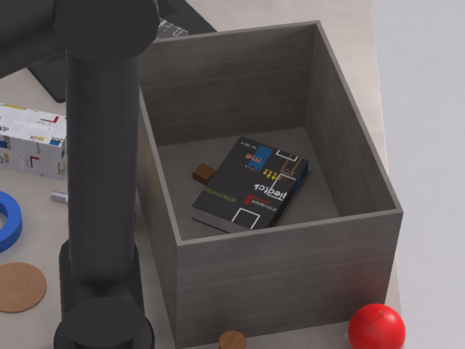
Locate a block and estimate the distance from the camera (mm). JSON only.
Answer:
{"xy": [203, 174], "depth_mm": 1916}

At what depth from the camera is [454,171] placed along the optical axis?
308.2cm

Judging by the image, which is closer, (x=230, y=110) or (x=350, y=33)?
(x=230, y=110)

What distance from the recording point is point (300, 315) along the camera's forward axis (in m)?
1.713

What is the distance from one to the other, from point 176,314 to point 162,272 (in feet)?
0.336

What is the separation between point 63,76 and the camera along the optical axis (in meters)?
2.066

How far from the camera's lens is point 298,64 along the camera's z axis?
6.282 feet

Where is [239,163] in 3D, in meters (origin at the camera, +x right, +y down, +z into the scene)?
(0.011, -0.018, 1.913)

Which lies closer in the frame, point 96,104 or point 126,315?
point 96,104

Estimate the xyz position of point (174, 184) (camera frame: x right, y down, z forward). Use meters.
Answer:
(-0.091, 0.015, 1.917)

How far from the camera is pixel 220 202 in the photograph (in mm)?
1854

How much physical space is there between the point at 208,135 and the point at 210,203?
169 millimetres

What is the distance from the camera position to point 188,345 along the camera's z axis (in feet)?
5.584

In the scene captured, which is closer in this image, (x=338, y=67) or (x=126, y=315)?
(x=126, y=315)

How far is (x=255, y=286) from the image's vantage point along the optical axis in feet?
5.388

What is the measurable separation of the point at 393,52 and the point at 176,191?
161.9 cm

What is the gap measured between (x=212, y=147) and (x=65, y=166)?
0.238 meters

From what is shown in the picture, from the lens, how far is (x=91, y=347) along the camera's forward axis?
63.76 inches
